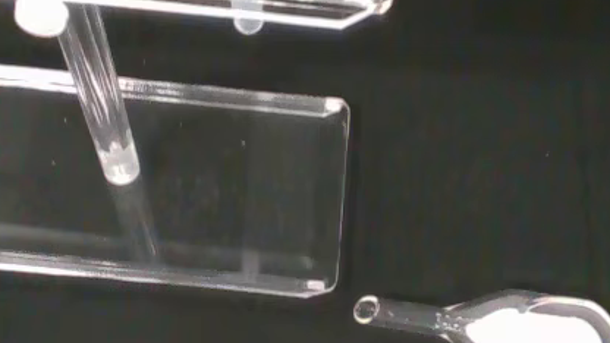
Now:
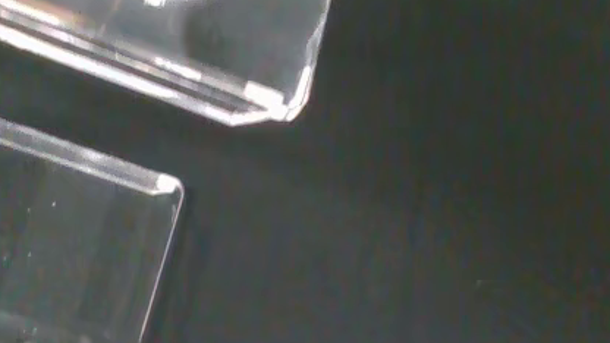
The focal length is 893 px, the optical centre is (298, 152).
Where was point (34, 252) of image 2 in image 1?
[238, 184]
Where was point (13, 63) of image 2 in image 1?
[184, 35]
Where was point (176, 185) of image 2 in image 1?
[342, 104]
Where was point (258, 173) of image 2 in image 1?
[411, 76]
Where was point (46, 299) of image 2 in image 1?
[257, 219]
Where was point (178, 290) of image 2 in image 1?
[363, 191]
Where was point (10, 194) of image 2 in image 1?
[208, 142]
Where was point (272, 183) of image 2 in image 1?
[425, 82]
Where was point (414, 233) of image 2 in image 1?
[570, 95]
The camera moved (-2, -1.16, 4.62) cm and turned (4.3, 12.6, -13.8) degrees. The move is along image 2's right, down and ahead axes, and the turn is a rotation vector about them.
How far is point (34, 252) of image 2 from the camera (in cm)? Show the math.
In image 1: (238, 184)
Lens distortion: small
Without the rotation = (238, 184) rotated by (-4.3, -12.6, 13.8) degrees = (21, 213)
Disparity in y = 213 - 252 = -39 px
Pixels from centre = 213 - 152 = 61 px
Depth = (focal length * move down - pixels from centre * move ahead) / disparity = (893 * (-1.16) - 61 * 4.62) / (-39) = (-1035.88 - 281.82) / (-39) = -1317.7 / (-39) = 33.8 cm
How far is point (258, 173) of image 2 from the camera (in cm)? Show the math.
In image 1: (411, 76)
Lens distortion: small
Without the rotation = (411, 76) rotated by (-4.3, -12.6, 13.8) degrees = (222, 148)
Disparity in x = 222 - 258 = -36 px
Pixels from centre = 222 - 298 = -76 px
Depth = (focal length * move right - pixels from centre * move ahead) / disparity = (893 * (-2) - (-76) * 4.62) / (-36) = (-1786 - (-351.12)) / (-36) = -1434.88 / (-36) = 39.9 cm
